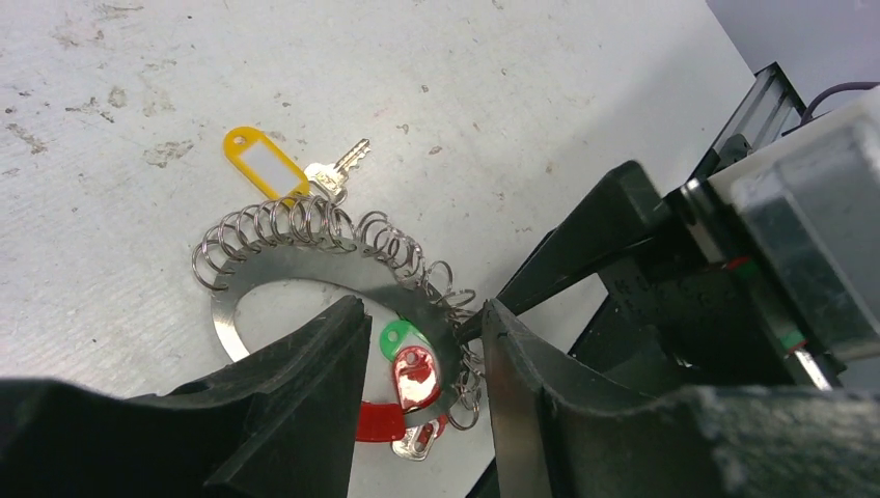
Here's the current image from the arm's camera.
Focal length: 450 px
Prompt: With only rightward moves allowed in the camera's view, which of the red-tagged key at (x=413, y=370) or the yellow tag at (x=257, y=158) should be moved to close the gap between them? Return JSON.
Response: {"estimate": "the yellow tag"}

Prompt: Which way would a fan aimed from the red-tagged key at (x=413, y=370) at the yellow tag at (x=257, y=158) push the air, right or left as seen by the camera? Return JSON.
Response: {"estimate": "left"}

